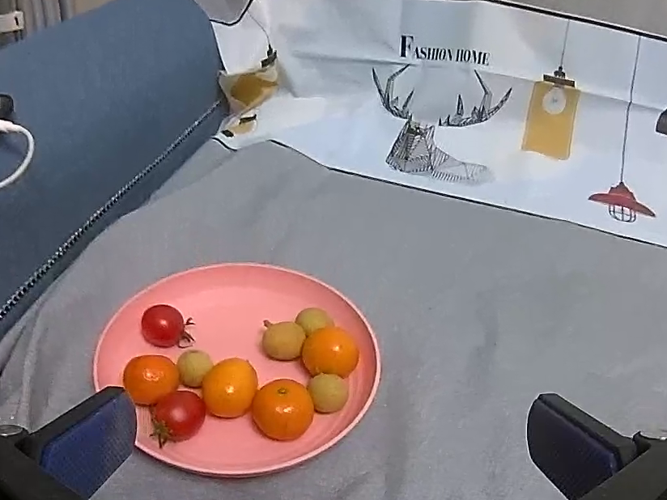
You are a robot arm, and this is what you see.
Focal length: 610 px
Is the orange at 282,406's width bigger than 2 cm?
yes

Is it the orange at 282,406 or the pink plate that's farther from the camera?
the pink plate

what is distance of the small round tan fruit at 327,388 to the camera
39.0 cm

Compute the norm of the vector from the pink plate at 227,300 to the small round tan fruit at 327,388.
12.5 cm

